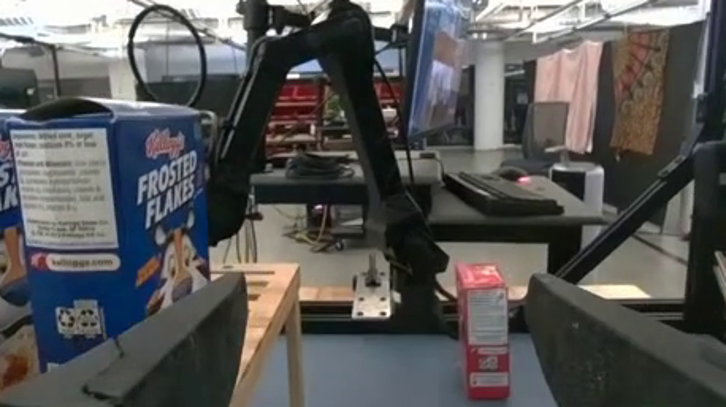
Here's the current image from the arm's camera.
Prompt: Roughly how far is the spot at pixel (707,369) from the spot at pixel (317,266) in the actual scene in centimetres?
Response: I get 325.1 cm.

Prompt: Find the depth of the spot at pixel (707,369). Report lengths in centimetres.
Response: Looks like 6.7 cm.

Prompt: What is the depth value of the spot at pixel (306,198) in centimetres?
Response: I'd say 109.2 cm.

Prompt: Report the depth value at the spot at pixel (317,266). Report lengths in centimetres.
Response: The camera is 327.7 cm from the spot at pixel (317,266).

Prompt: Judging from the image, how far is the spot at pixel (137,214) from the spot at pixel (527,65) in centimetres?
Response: Straight line: 541.7 cm.

